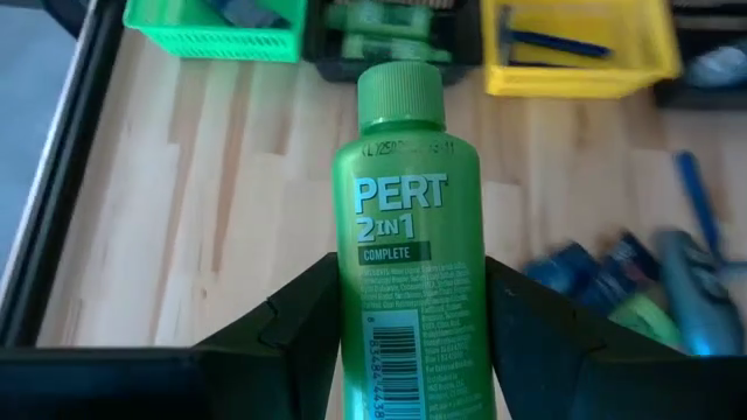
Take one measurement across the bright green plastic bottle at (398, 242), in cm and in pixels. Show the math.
Actual size ≈ 3.4 cm
Opposite edges: (338, 245), (480, 238)
Size in pixels = sqrt((480 - 338)^2 + (245 - 238)^2) = 142 px
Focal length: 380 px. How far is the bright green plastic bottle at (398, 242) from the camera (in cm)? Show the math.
Depth = focal length * actual size / size in pixels = 380 * 3.4 / 142 = 9.1 cm
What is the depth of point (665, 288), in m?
0.300
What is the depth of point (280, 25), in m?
0.370
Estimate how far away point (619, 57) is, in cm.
36.0
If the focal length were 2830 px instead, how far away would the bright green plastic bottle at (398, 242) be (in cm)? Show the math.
Depth = focal length * actual size / size in pixels = 2830 * 3.4 / 142 = 67.8 cm
